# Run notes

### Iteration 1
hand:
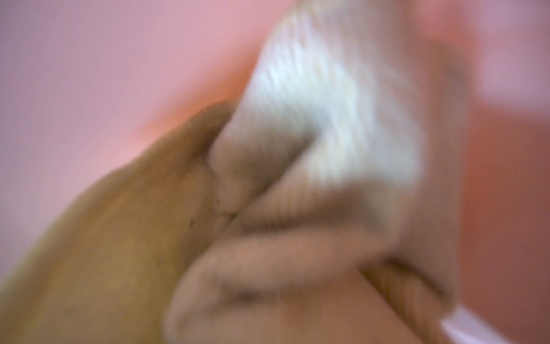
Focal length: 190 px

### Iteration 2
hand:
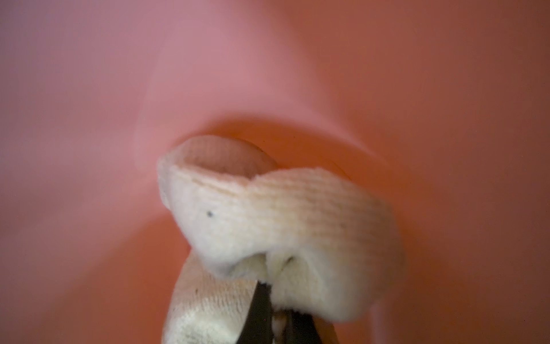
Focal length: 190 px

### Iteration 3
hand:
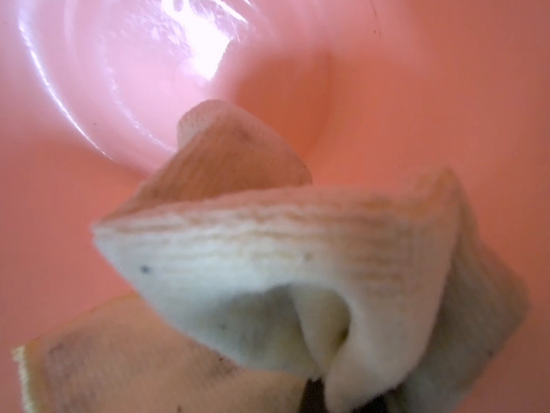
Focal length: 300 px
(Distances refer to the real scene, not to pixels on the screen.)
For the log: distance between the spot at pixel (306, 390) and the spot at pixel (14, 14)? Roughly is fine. 215 millimetres.
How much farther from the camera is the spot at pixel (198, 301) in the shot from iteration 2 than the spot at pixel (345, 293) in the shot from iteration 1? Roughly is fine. 21 millimetres.
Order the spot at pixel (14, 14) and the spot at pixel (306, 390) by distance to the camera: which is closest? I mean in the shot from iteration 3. The spot at pixel (306, 390).
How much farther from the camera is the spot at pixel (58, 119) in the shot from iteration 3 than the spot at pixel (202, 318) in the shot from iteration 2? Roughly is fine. 99 millimetres.
